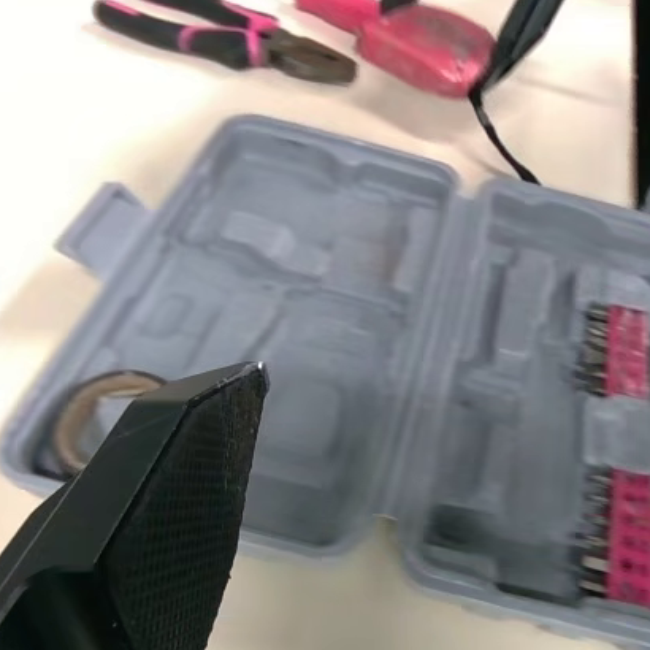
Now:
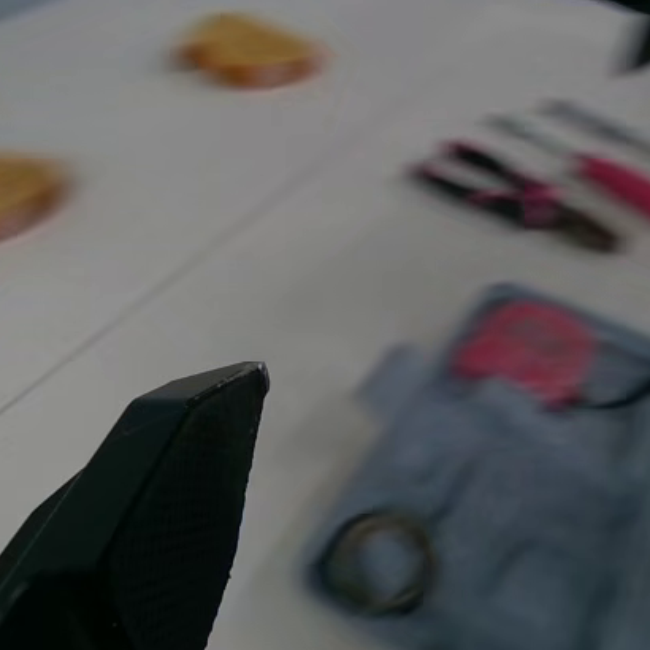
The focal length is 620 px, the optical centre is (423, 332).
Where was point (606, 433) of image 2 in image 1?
[370, 255]
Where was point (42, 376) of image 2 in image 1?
out of view
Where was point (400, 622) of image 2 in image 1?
hidden
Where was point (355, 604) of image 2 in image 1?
hidden
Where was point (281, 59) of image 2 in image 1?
out of view
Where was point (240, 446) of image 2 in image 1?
on the gripper
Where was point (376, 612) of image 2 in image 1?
hidden
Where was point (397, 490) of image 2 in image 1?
[130, 349]
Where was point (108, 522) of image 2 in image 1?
on the gripper
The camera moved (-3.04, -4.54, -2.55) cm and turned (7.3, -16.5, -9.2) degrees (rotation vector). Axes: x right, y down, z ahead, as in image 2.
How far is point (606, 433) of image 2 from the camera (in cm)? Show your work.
Same point in image 1: (370, 255)
Lens distortion: small
With the camera's turn undone = (370, 255) rotated by (-7.3, 16.5, 9.2) degrees = (556, 341)
Disparity in y = 341 - 433 = -92 px
Pixels from centre = 341 - 332 = 9 px
Depth = (focal length * move down - pixels from centre * move ahead) / disparity = (620 * (-4.54) - 9 * (-2.55)) / (-92) = (-2814.8 - (-22.95)) / (-92) = -2791.85 / (-92) = 30.3 cm
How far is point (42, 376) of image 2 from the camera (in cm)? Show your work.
Same point in image 1: out of view, so can't triangulate
Depth: about 32.8 cm
